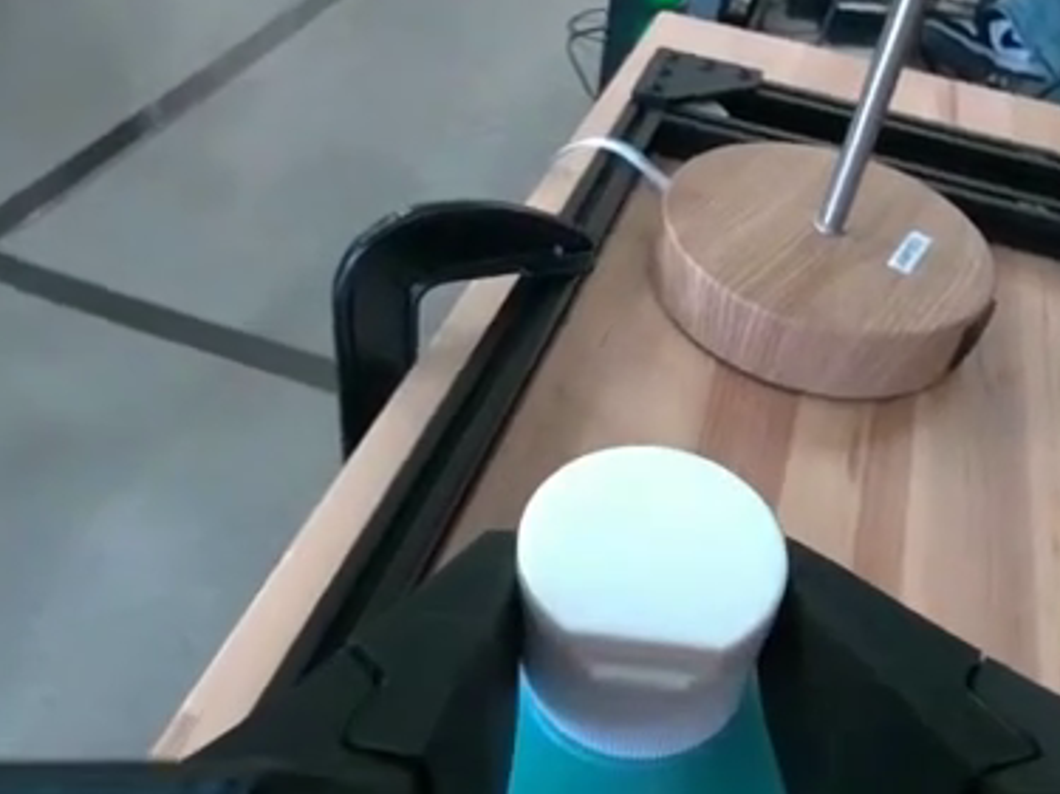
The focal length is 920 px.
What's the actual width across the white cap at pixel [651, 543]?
I'd estimate 2.5 centimeters.
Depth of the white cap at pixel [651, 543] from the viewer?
That's 9.4 centimeters.
